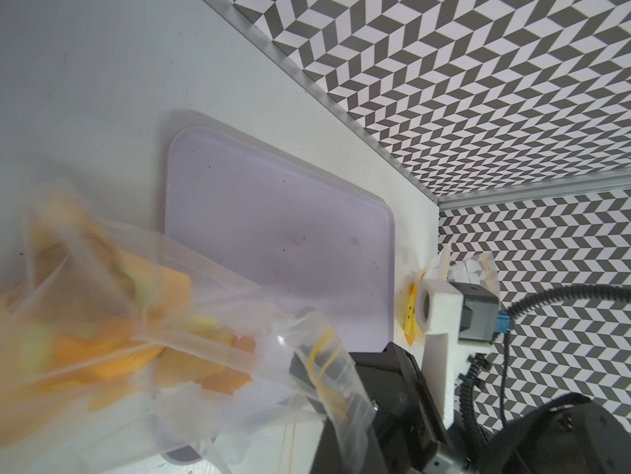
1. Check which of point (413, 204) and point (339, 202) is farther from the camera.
Depth comparison of point (413, 204) and point (339, 202): the farther is point (413, 204).
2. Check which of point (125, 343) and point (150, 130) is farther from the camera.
Depth comparison of point (125, 343) and point (150, 130): the farther is point (150, 130).
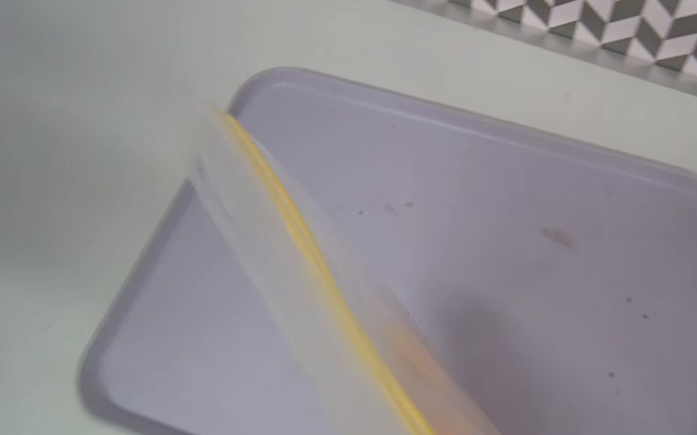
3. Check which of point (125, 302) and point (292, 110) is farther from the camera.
Depth comparison of point (125, 302) and point (292, 110): the farther is point (292, 110).
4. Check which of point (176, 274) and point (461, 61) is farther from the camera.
Depth comparison of point (176, 274) and point (461, 61): the farther is point (461, 61).
